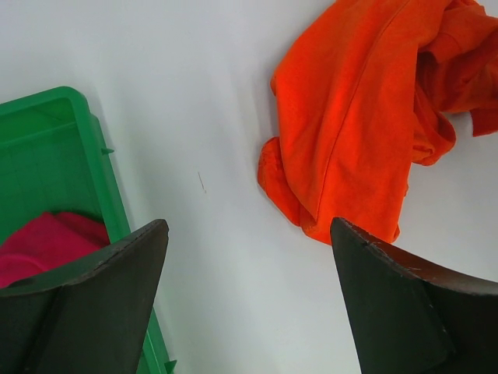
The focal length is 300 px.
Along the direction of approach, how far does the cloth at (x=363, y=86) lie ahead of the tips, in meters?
Approx. 0.160 m.

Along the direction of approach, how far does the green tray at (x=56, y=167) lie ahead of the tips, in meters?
Approx. 0.161 m.

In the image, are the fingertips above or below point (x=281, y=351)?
The fingertips appear above point (x=281, y=351) in the image.

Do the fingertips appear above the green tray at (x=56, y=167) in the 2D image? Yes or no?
No.

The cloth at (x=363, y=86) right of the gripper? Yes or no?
yes

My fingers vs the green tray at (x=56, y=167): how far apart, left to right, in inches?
8.8 in left or so.

